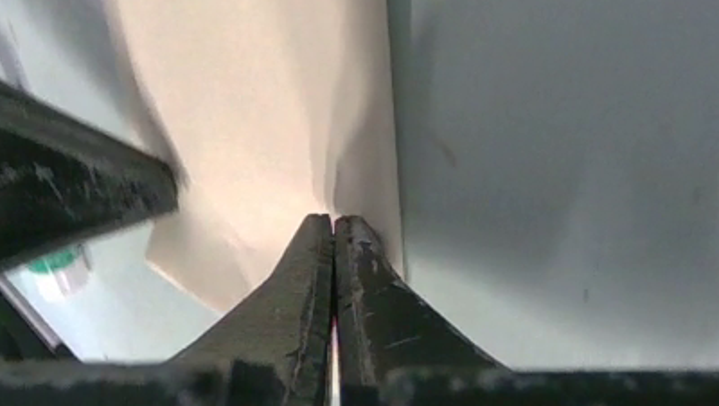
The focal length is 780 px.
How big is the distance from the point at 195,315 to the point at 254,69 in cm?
11.4

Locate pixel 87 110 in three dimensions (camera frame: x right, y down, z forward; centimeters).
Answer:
(-8.1, -2.8, 22.6)

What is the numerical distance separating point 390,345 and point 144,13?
11.2 centimetres

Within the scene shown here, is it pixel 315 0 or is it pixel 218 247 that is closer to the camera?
pixel 315 0

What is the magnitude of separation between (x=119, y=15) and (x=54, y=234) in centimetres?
5.7

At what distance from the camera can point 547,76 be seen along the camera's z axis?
101 mm

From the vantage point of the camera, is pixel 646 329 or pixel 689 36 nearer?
pixel 689 36

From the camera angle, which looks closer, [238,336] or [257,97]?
[238,336]

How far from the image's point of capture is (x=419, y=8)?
4.36 inches

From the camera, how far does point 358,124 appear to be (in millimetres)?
133

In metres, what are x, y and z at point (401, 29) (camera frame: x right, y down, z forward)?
(0.006, -0.026, 0.116)

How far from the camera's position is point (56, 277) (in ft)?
0.94

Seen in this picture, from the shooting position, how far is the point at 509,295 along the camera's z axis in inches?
5.05

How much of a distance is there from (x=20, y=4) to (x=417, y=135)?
0.515 feet

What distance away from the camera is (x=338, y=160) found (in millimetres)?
142

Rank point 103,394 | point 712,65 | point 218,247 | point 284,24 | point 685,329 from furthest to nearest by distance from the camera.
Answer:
point 218,247, point 284,24, point 685,329, point 712,65, point 103,394

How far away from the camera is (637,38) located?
0.09 m

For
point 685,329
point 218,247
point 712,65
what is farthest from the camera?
point 218,247

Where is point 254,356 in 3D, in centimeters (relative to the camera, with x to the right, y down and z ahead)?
(-1.1, 1.6, 8.2)

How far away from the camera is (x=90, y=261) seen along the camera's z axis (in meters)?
0.29

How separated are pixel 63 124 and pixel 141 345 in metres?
0.13

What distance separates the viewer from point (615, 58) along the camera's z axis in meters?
0.09

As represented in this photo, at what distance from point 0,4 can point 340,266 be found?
17.8 cm
